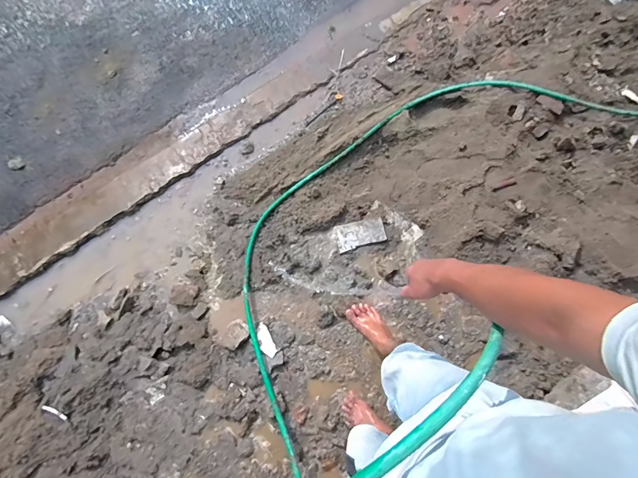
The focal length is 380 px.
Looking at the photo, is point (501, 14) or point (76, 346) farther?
point (501, 14)

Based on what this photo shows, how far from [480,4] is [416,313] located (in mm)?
1506

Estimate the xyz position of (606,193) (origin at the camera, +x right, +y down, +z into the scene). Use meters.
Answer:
(1.094, -0.173, 1.434)

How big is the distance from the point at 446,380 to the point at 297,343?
0.726 m

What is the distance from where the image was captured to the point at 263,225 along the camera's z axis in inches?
59.63

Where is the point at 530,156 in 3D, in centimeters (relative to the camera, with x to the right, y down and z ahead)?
(83.9, -32.7, 149.1)

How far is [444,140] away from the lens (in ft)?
5.053

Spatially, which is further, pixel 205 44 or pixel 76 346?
pixel 205 44

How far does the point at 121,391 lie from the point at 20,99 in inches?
56.45

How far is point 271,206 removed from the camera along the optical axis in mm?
1532

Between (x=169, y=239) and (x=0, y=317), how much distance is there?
0.721 meters

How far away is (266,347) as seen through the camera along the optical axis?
1.372m

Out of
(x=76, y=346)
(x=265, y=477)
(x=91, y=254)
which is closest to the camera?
(x=265, y=477)

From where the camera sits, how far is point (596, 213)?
1.407m

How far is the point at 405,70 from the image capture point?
1716 millimetres

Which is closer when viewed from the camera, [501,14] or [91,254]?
[91,254]

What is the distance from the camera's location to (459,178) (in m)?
1.488

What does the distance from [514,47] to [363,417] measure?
1.651 meters

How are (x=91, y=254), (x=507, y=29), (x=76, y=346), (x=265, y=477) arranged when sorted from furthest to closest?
(x=507, y=29) → (x=91, y=254) → (x=76, y=346) → (x=265, y=477)

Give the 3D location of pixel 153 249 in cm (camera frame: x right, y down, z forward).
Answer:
(-70.4, 4.6, 159.6)

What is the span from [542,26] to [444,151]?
807 millimetres

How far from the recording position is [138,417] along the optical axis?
1.346m

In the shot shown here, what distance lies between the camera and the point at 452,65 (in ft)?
5.508
